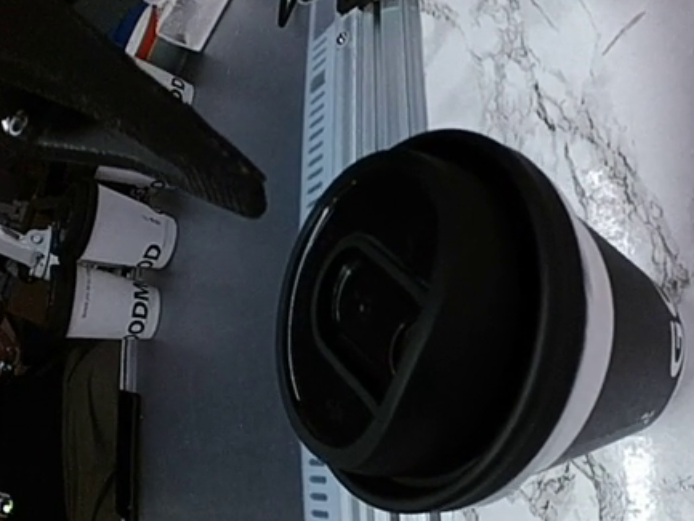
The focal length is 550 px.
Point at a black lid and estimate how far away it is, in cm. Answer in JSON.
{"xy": [433, 274], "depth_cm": 9.5}
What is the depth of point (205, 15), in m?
0.620
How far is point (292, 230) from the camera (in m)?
0.388
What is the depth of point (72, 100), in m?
0.075
